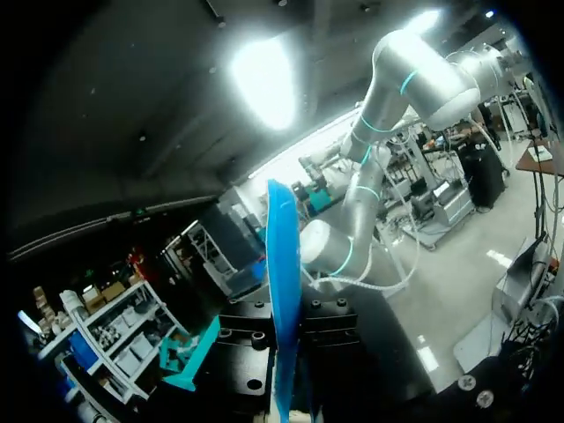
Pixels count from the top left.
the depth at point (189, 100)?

7 ft

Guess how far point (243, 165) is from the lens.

19 ft

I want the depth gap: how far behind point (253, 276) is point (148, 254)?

5 ft

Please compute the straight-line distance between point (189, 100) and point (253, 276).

9 ft

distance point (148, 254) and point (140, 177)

6 ft

